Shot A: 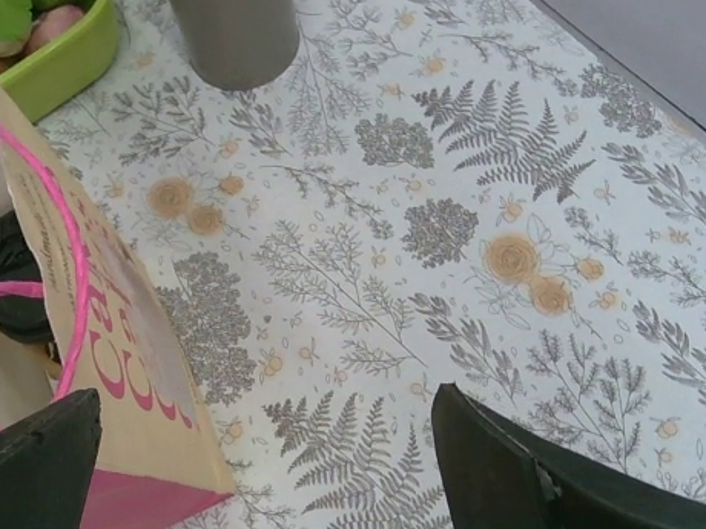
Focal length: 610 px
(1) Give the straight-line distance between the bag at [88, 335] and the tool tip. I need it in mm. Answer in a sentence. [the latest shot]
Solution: Measured from the fingertips, the bag at [88, 335] is 110 millimetres away.
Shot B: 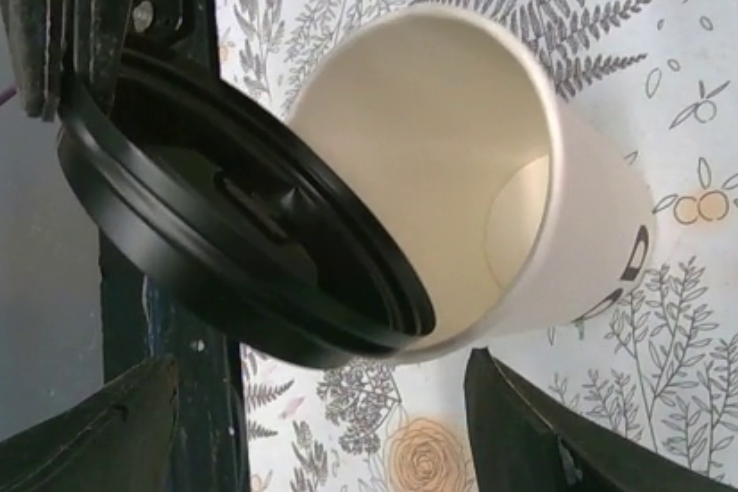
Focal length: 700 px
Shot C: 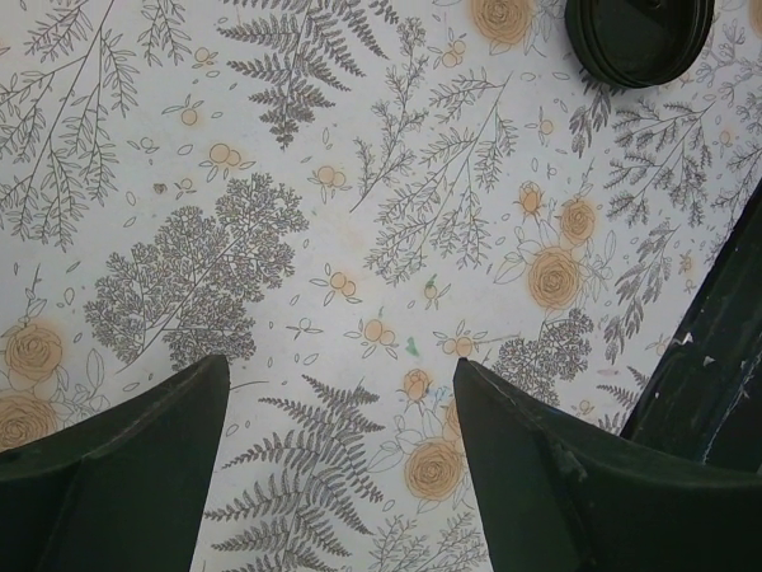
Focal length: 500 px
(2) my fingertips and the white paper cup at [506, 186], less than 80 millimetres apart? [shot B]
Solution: nope
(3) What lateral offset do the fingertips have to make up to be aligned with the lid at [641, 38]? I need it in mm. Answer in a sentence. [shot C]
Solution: The side offset from the fingertips to the lid at [641, 38] works out to 189 millimetres to the right.
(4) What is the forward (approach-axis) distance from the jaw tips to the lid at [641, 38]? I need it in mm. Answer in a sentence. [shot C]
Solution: The fingertips would draw level with the lid at [641, 38] after a forward move of 253 millimetres.
